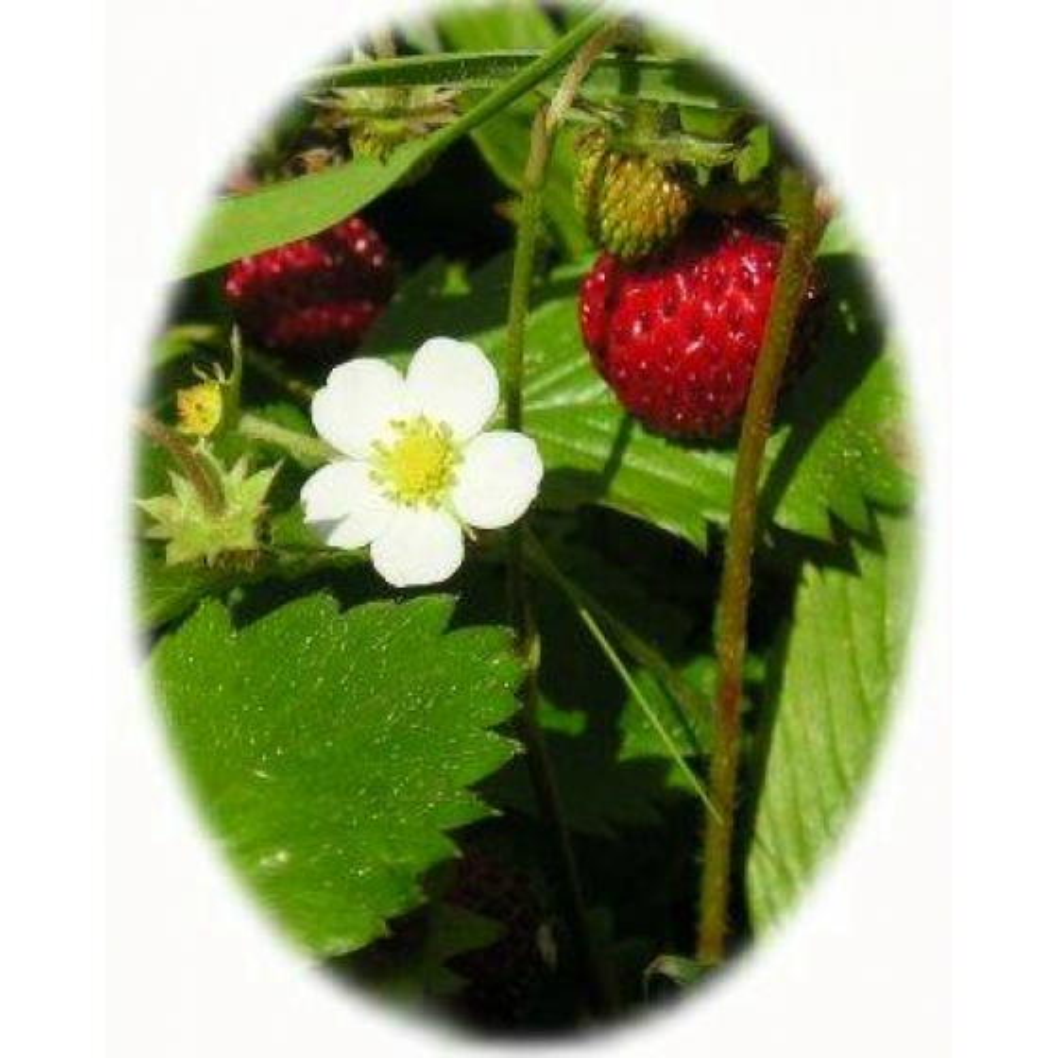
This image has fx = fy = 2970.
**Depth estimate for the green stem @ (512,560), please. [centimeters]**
It's about 18.4 centimeters away.

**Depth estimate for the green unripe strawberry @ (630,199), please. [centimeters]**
It's about 18.8 centimeters away.

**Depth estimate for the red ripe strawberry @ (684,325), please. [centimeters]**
It's about 19.8 centimeters away.

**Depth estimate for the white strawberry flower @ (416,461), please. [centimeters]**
It's about 18.6 centimeters away.

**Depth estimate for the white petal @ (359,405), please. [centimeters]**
It's about 18.8 centimeters away.

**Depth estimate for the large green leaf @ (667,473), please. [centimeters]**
It's about 20.7 centimeters away.

